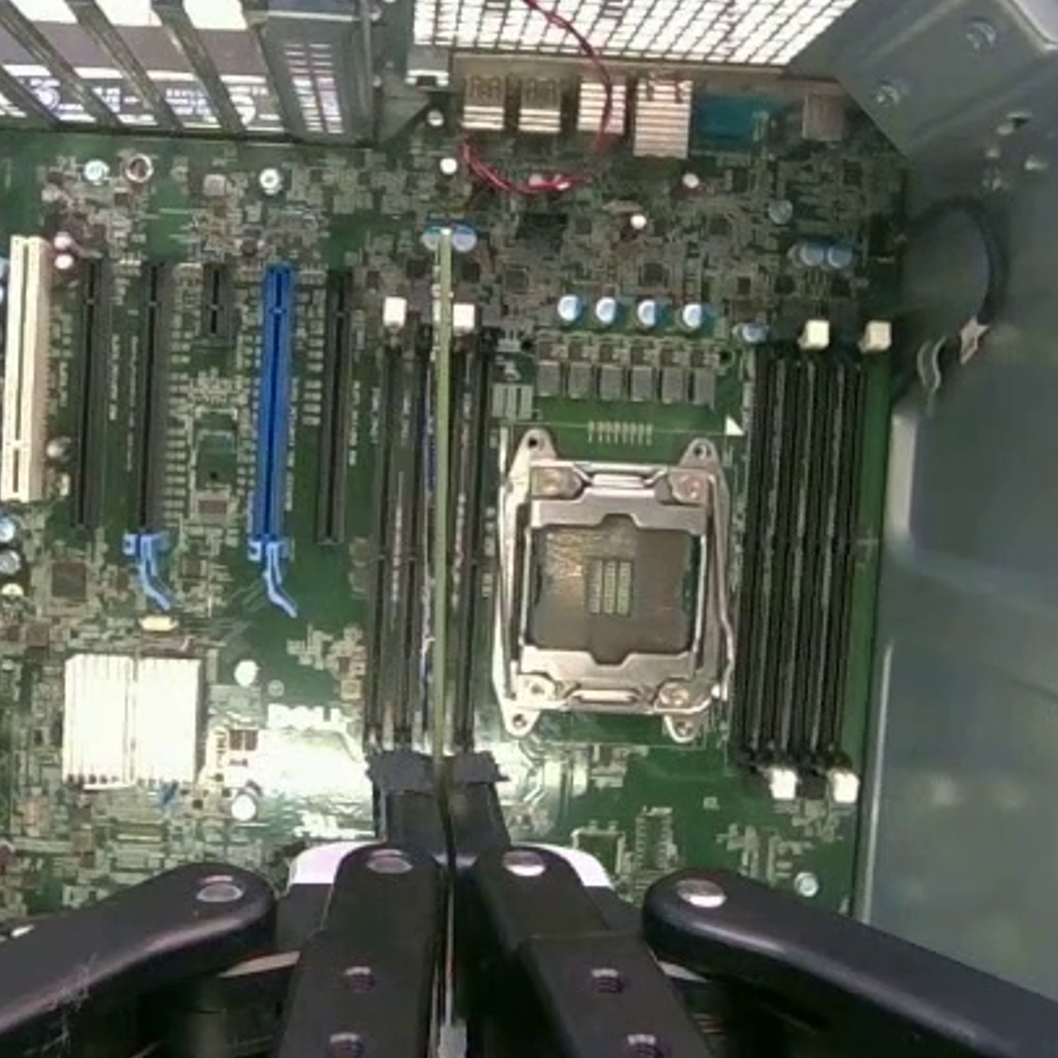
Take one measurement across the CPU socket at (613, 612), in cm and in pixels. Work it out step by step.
Physical size ≈ 8.3 cm
Opposite edges: (612, 711), (616, 464)
Size in pixels = √((616 − 612)² + (711 − 464)²) = 247 px
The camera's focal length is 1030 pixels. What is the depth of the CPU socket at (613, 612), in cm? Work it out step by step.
Depth = focal length × physical size ÷ size in pixels = 1030 × 8.3 ÷ 247 = 34.6 cm
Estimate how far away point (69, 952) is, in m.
0.09
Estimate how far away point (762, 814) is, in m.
0.35
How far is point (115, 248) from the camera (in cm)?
34.3
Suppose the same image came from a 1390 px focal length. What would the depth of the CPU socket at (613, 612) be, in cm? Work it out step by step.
Depth = focal length × physical size ÷ size in pixels = 1390 × 8.3 ÷ 247 = 46.7 cm
